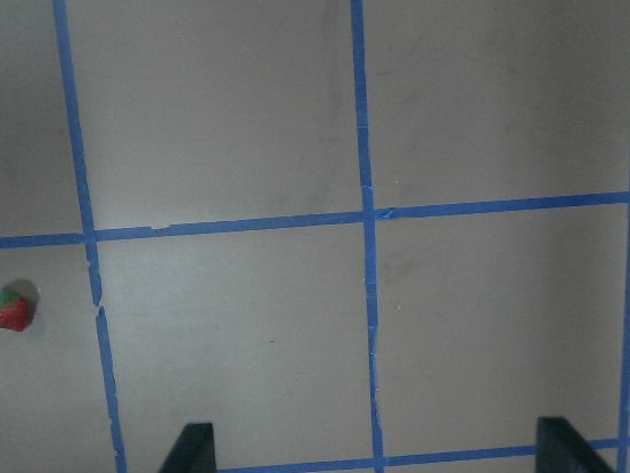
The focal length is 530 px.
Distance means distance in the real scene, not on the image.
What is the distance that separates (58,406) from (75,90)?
0.283m

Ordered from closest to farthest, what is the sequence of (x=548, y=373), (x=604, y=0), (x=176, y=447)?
(x=176, y=447)
(x=604, y=0)
(x=548, y=373)

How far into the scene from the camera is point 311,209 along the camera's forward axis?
1.510 ft

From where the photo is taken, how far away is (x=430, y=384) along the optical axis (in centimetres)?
48.7

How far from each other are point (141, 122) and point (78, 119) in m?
0.053

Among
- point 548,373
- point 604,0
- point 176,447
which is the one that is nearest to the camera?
point 176,447

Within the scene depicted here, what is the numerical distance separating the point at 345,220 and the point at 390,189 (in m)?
0.047

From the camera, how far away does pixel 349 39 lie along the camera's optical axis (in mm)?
437

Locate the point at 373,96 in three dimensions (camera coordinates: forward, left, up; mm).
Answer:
(445, -49, 118)

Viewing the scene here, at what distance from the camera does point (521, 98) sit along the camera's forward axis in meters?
0.444

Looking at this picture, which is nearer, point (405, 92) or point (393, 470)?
point (405, 92)

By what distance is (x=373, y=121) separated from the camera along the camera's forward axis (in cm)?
44.8

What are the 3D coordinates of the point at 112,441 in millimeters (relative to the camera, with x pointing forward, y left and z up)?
(496, 189, -191)

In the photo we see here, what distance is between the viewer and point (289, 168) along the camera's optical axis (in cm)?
45.5

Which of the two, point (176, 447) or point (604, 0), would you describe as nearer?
point (176, 447)

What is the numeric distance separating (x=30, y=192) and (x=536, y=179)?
43.5 cm

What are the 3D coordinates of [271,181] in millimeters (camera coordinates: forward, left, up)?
(456, 37, 47)

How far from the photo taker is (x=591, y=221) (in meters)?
0.461

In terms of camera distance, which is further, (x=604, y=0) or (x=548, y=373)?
(x=548, y=373)

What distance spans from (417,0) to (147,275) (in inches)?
12.85

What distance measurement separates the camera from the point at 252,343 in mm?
481

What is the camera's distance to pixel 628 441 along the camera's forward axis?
49.6 cm

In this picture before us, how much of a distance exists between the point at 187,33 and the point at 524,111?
0.289 meters
